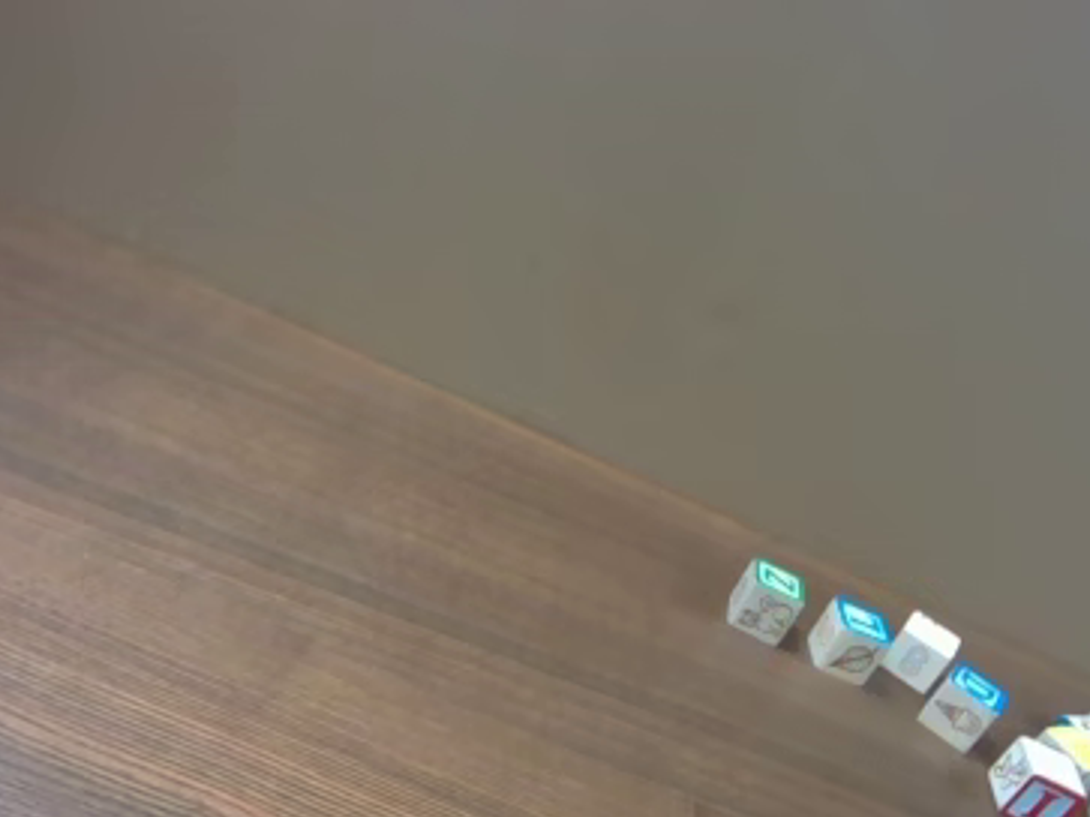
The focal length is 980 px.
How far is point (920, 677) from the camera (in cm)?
54.3
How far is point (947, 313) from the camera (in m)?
0.572
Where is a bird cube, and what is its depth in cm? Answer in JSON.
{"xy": [1034, 776], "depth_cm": 46.8}
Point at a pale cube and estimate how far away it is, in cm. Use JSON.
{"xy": [848, 641], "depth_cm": 51.4}
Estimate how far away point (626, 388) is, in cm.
61.5
